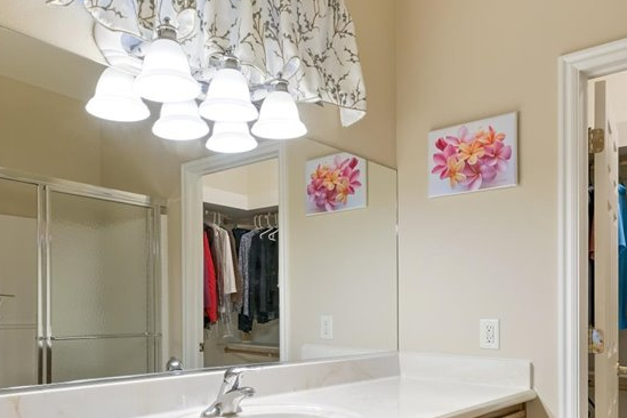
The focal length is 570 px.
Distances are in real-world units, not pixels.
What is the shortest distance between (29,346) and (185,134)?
0.76 m

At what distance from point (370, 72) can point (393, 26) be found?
0.30m

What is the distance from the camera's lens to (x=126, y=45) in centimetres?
153

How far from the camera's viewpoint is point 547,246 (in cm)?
199

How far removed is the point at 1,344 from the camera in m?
1.20

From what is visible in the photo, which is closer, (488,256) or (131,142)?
(131,142)

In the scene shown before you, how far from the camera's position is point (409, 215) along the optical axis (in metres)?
2.36

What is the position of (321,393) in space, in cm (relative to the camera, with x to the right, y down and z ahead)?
(2, 62, 185)

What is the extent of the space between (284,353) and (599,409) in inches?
42.0

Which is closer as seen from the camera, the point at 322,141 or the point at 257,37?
the point at 257,37

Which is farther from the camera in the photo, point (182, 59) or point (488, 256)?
point (488, 256)

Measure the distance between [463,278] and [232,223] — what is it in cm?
90

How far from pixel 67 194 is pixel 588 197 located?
164 centimetres

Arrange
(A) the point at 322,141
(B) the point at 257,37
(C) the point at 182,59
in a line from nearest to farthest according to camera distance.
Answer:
(C) the point at 182,59, (B) the point at 257,37, (A) the point at 322,141

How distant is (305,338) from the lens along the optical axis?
79.9 inches

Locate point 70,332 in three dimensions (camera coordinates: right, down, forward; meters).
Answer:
(-0.60, 0.31, 1.34)

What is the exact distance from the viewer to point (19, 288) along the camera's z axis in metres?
1.27

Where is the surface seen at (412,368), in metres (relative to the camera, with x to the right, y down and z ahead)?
(0.39, 0.64, 2.23)

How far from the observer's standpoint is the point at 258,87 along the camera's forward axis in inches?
74.8

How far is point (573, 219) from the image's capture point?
1.94 m

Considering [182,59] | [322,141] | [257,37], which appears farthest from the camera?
[322,141]

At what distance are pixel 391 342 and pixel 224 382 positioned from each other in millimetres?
959

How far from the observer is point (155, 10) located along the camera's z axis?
1537mm
